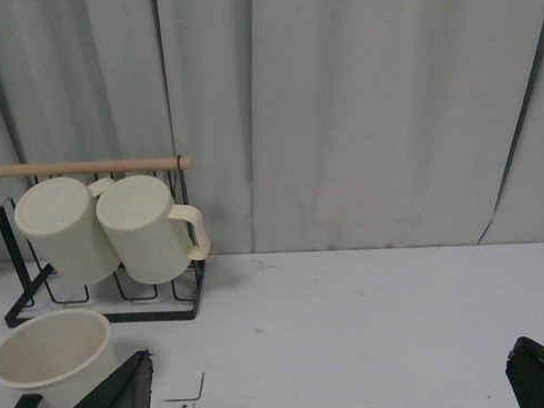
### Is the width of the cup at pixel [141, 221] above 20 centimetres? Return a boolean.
False

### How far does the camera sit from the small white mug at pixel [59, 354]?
Roughly 41.6 centimetres from the viewpoint.

